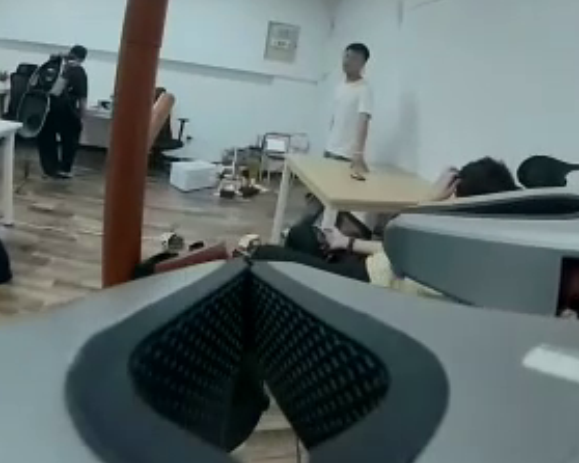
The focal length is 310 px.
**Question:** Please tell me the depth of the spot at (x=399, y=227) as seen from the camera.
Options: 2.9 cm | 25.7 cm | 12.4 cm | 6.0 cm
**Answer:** 12.4 cm

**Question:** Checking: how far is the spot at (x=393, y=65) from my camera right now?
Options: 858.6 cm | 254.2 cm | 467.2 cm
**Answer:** 254.2 cm

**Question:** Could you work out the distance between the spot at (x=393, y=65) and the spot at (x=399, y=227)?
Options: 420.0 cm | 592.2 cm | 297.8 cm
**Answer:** 297.8 cm

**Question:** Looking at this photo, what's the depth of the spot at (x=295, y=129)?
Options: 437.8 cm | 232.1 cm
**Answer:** 437.8 cm

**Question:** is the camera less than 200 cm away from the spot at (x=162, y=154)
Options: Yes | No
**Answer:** No

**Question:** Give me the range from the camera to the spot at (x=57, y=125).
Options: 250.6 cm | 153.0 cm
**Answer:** 250.6 cm

